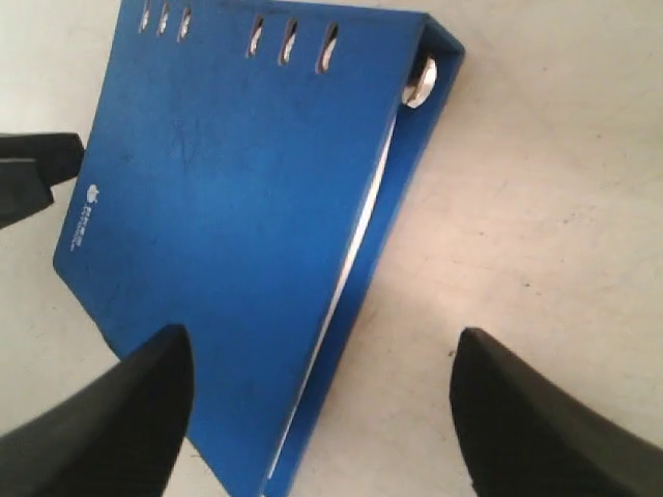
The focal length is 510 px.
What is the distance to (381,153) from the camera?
0.137m

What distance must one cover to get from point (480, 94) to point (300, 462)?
12.2 cm

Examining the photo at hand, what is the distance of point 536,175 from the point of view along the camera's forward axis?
0.126 m

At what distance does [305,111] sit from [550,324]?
0.295 ft

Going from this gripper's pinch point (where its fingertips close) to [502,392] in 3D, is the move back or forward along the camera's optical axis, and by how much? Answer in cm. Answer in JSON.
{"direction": "back", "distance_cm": 3.1}

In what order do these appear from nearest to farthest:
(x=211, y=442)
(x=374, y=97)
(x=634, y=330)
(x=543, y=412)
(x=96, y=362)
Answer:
1. (x=543, y=412)
2. (x=634, y=330)
3. (x=374, y=97)
4. (x=211, y=442)
5. (x=96, y=362)

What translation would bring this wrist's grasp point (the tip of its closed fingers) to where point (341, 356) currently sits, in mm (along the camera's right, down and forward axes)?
(4, 8, 36)

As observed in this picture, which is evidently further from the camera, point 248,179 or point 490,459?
point 248,179

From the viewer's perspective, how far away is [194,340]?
0.360ft

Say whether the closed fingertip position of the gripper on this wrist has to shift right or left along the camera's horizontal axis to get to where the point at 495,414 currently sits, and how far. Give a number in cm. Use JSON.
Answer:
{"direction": "right", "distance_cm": 3.0}

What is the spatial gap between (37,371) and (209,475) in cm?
17.8

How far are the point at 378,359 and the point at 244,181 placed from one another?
0.072 m

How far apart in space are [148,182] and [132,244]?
0.028 meters

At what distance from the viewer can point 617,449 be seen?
0.235 ft

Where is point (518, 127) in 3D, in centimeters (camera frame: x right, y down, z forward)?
(4.8, -2.5, 13.1)

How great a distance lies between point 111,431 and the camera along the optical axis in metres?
0.076

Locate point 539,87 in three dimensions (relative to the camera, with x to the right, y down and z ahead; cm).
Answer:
(5.3, -3.5, 12.9)

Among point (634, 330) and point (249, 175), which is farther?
point (249, 175)

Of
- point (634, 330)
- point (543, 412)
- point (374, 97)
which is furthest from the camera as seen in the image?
point (374, 97)

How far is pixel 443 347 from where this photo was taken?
0.443 feet

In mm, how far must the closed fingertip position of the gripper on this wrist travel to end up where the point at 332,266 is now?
29

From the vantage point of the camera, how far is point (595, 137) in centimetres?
11.9

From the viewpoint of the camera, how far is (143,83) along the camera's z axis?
0.231 m

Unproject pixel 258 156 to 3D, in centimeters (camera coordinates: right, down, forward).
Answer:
(-2.4, -2.3, 16.8)

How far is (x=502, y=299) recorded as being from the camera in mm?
127

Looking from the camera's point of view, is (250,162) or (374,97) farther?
(250,162)

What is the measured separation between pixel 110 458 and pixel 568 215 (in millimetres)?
104
